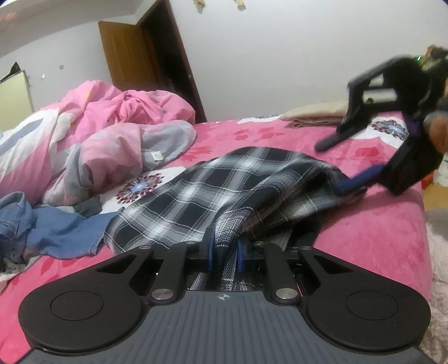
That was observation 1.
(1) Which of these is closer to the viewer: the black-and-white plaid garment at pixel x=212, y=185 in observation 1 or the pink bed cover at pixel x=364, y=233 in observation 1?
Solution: the pink bed cover
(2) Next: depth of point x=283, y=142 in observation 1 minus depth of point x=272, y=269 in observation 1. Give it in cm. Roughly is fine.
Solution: 39 cm
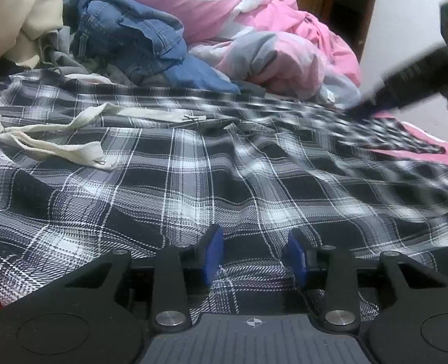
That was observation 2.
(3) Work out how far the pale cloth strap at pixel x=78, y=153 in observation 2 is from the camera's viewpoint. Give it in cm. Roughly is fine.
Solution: 19 cm
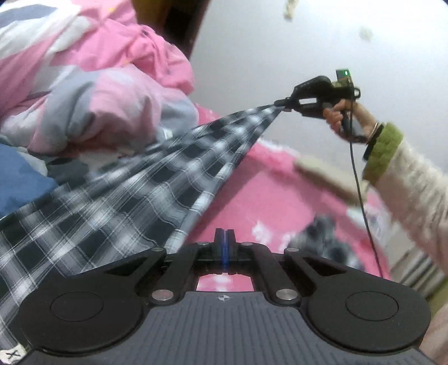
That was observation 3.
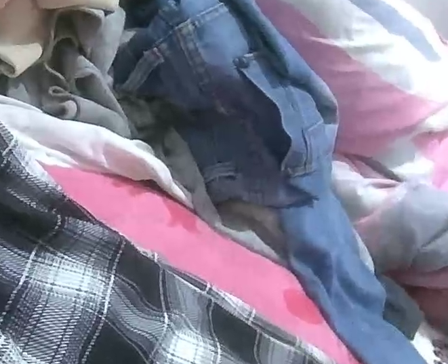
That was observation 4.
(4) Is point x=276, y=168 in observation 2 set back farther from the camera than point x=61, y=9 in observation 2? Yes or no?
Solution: no
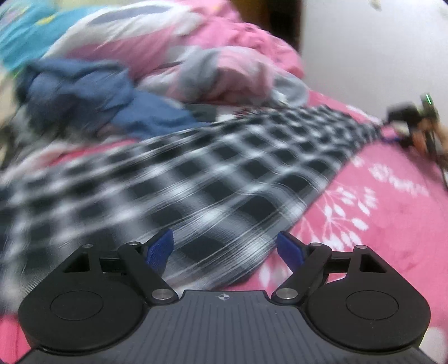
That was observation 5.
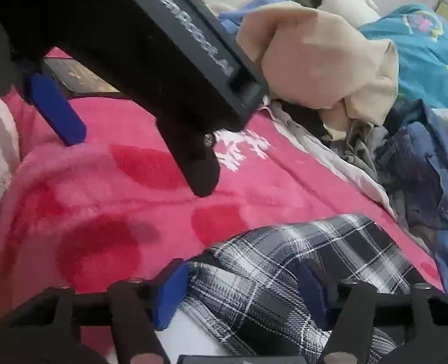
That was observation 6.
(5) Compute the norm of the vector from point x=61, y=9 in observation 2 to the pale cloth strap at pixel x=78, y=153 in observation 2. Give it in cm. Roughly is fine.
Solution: 40 cm
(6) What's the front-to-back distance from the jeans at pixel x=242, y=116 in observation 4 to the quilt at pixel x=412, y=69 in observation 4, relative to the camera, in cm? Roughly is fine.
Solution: 17 cm
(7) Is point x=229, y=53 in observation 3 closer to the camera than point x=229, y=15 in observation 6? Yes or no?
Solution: no
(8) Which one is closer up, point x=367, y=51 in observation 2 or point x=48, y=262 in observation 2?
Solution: point x=48, y=262 in observation 2
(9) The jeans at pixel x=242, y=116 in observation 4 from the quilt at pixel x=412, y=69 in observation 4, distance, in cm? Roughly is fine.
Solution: 29 cm
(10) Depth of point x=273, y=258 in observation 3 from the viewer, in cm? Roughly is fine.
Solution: 9 cm
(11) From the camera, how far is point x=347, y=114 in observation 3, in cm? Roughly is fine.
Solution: 35 cm
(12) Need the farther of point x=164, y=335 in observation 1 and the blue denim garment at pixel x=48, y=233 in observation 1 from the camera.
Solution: the blue denim garment at pixel x=48, y=233 in observation 1
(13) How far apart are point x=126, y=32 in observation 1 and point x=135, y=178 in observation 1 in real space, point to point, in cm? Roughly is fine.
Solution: 234 cm
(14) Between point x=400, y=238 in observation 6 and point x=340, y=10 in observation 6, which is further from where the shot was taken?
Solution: point x=340, y=10 in observation 6
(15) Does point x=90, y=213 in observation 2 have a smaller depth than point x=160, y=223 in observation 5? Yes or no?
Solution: yes
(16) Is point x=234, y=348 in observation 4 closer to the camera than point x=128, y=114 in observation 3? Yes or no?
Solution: yes
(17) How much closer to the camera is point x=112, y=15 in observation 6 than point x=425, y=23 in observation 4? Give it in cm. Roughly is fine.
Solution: 60 cm
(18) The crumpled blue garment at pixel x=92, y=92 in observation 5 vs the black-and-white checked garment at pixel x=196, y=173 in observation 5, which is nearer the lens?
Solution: the black-and-white checked garment
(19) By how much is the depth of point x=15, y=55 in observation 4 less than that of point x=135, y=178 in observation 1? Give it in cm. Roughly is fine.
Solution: 19 cm
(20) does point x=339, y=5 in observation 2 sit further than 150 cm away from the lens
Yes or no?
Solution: yes
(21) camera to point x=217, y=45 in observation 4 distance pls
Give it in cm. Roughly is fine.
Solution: 40 cm
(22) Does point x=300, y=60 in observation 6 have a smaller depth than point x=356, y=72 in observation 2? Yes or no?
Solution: yes
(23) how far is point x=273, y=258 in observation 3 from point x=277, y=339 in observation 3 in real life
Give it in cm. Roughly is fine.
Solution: 5 cm
